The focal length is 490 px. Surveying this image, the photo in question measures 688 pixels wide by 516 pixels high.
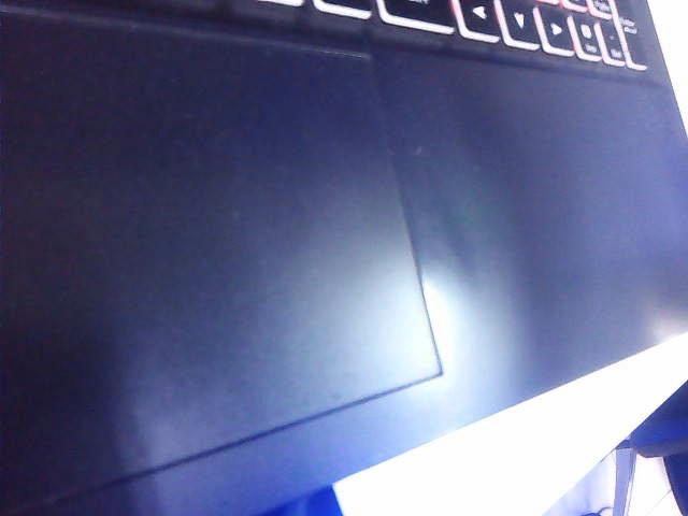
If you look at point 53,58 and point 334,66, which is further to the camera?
point 334,66

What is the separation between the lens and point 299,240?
8.8cm

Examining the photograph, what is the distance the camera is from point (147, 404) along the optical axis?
0.071 meters

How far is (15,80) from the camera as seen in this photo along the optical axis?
70mm

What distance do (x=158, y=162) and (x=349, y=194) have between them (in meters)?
0.036

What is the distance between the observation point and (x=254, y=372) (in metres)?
0.080

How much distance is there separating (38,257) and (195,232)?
0.022 m

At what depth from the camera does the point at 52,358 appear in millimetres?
66

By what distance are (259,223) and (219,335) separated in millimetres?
20

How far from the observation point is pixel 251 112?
0.088 metres

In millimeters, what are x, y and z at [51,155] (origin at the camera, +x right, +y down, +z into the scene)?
(-43, -15, 70)

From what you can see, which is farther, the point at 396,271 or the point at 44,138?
the point at 396,271

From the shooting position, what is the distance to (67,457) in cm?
6.5

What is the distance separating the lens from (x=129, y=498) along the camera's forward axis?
6.8 cm

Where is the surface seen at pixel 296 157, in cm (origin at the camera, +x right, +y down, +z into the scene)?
(-1.1, -1.9, 9.1)

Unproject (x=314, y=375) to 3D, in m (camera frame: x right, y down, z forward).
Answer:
(-0.007, 0.020, 0.085)

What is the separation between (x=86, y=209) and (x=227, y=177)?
0.072 ft

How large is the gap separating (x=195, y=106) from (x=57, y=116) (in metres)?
0.021

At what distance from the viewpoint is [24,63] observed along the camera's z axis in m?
0.071
